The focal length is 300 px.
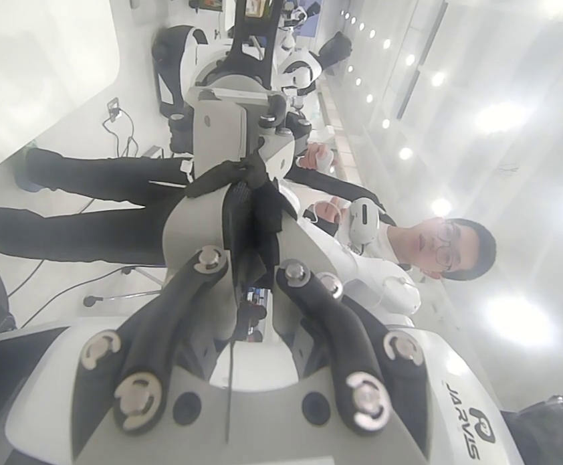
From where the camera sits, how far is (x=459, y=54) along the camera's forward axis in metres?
4.969

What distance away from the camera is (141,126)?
202.7 cm

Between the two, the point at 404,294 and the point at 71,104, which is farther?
the point at 404,294

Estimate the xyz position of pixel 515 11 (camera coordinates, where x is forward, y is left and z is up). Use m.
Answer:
(4.210, -3.339, 3.216)

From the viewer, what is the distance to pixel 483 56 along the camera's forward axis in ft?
15.231

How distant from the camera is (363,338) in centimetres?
7.8

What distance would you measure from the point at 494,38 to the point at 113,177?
19.307 feet

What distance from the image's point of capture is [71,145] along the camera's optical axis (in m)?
1.334

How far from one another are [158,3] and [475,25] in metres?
5.180

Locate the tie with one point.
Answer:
(230, 379)

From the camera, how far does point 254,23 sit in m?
0.201

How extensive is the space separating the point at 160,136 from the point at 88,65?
2.202 meters

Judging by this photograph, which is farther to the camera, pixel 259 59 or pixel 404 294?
pixel 404 294

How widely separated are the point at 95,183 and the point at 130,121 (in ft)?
3.504

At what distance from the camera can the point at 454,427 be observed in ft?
1.254

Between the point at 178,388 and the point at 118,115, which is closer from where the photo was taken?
the point at 178,388

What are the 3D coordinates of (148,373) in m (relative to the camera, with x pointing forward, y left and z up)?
(0.065, 0.029, -0.029)

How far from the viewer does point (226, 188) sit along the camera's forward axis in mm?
126
